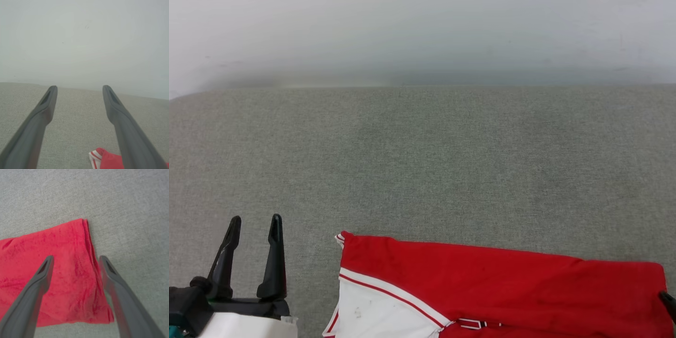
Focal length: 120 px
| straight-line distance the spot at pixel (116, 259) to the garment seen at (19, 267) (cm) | 13.8 |
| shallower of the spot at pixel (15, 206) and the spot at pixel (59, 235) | spot at pixel (59, 235) |
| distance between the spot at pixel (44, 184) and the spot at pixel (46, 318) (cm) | 20.6 |
